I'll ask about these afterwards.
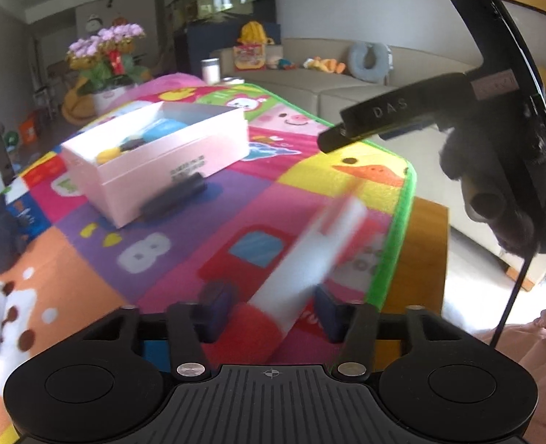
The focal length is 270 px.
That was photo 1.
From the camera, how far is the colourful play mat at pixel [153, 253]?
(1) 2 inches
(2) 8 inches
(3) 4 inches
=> (2) 8 inches
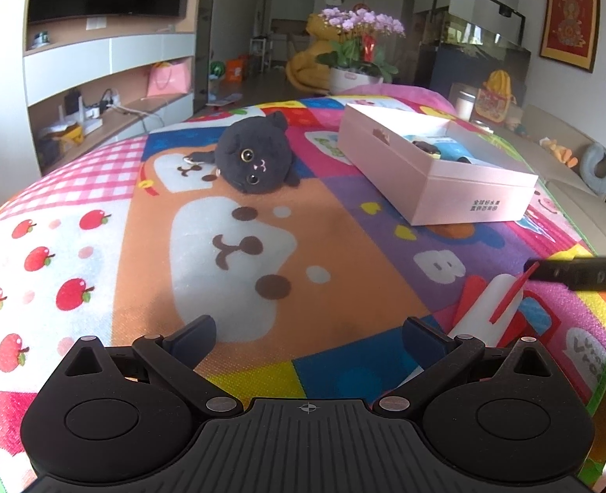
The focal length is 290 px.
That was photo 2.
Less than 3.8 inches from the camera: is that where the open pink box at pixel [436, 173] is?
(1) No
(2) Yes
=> (1) No
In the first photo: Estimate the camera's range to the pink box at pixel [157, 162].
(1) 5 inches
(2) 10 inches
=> (2) 10 inches
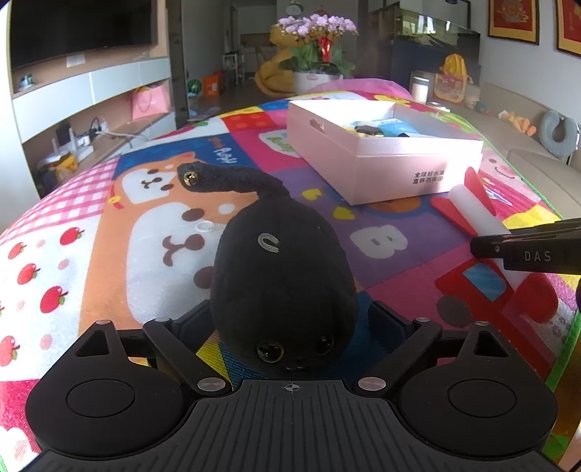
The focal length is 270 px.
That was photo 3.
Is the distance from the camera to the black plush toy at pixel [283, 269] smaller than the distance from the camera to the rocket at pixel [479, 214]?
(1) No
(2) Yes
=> (2) Yes
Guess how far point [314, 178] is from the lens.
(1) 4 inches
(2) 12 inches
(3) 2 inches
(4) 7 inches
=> (2) 12 inches
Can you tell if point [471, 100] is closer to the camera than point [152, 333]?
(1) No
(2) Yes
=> (1) No
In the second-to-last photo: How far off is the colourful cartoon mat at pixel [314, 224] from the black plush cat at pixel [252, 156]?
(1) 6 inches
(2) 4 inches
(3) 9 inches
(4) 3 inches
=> (4) 3 inches
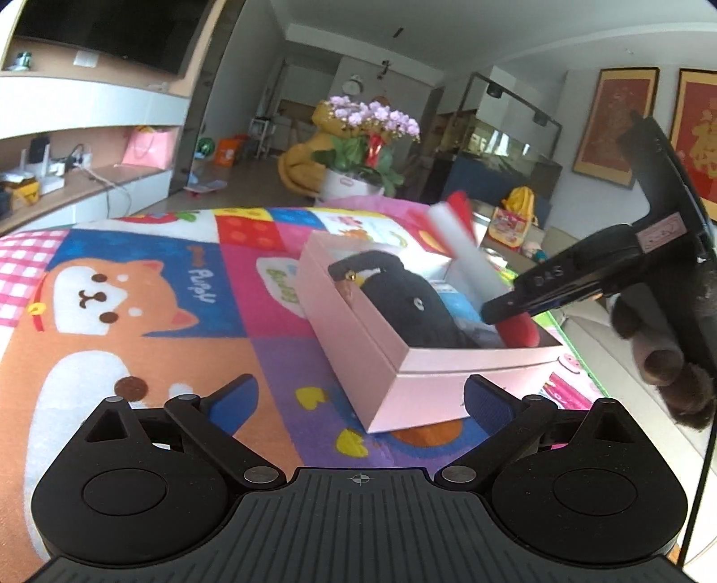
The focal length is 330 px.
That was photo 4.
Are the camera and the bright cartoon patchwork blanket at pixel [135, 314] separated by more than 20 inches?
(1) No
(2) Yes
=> (1) No
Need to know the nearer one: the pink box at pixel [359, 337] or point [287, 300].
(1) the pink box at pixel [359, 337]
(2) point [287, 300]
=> (1) the pink box at pixel [359, 337]
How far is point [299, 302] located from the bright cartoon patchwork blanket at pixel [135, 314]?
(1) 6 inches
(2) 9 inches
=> (1) 6 inches
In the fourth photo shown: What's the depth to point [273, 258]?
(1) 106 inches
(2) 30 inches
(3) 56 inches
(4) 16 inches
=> (4) 16 inches
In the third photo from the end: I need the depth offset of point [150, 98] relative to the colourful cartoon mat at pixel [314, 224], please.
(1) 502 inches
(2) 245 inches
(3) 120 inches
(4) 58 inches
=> (4) 58 inches
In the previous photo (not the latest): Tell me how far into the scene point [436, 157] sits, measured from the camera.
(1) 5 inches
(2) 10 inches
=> (2) 10 inches
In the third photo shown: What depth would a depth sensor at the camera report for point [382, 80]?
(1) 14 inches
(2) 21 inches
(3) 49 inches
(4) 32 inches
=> (4) 32 inches
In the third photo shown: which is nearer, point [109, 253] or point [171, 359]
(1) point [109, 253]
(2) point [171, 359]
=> (2) point [171, 359]
